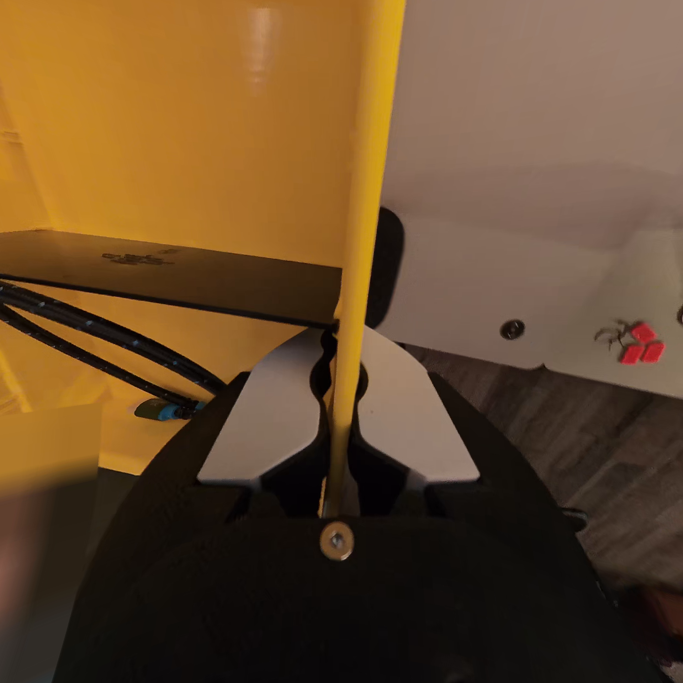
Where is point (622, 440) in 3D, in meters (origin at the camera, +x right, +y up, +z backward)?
(1.383, -0.488, -1.411)

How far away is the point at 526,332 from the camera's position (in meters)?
0.447

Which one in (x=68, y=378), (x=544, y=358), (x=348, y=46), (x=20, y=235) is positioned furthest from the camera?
(x=544, y=358)

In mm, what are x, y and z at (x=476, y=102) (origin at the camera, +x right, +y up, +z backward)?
(150, 265, -319)

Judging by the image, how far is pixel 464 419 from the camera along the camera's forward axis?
0.260 ft

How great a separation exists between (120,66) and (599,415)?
6.103ft

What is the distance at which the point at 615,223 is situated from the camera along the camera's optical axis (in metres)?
0.363

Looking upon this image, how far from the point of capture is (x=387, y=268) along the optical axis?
40.0cm

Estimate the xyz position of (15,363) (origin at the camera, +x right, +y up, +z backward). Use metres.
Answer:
(-0.192, -0.013, -0.169)

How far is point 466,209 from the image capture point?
1.220ft

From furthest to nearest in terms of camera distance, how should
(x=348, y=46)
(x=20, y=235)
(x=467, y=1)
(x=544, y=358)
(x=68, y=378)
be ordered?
(x=544, y=358)
(x=467, y=1)
(x=68, y=378)
(x=20, y=235)
(x=348, y=46)

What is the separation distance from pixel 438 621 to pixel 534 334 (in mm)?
500

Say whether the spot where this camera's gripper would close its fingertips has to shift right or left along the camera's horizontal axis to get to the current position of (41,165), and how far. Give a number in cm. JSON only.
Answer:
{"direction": "left", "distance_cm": 16.3}

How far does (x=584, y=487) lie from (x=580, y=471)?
0.479 ft

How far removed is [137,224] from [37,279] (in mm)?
77

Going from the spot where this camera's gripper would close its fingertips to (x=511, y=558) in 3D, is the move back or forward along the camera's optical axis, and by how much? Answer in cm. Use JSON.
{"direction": "back", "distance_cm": 9.6}

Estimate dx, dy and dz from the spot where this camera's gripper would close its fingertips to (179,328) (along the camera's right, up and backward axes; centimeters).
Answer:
(-10.6, 0.2, -4.5)

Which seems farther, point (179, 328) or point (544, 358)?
point (544, 358)

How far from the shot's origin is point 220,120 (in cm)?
14.0

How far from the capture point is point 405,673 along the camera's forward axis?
1.47 inches

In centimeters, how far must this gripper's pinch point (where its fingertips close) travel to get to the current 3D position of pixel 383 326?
32.8

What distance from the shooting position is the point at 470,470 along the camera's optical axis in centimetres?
6.6

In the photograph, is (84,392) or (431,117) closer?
(84,392)

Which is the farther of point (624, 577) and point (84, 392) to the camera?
point (624, 577)

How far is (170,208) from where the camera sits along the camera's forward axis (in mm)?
162

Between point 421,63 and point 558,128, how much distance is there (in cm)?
17.0

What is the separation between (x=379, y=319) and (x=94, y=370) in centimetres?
33.8
